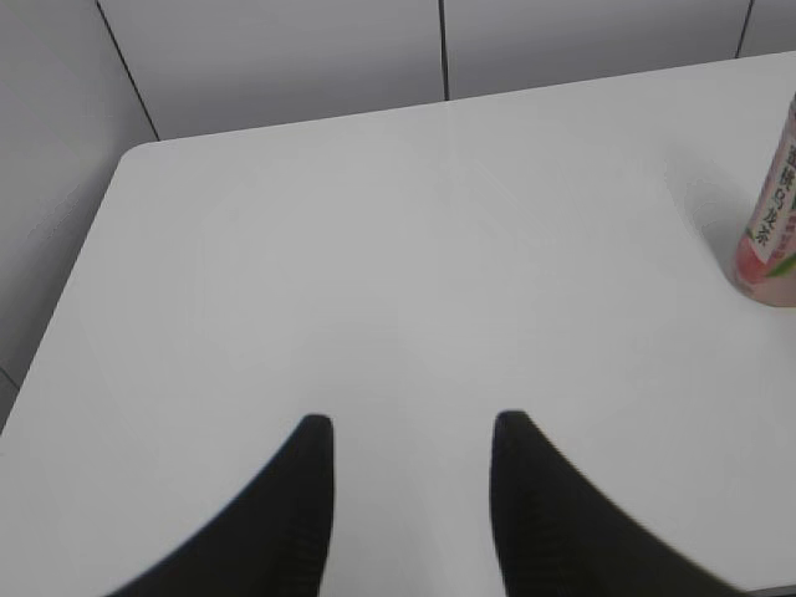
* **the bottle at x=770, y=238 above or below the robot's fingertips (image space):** above
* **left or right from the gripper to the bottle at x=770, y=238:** right
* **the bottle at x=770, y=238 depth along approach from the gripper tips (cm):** 32.0
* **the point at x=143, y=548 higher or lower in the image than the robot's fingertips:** lower
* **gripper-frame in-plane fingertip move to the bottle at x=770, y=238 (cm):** right 25.8, down 5.4
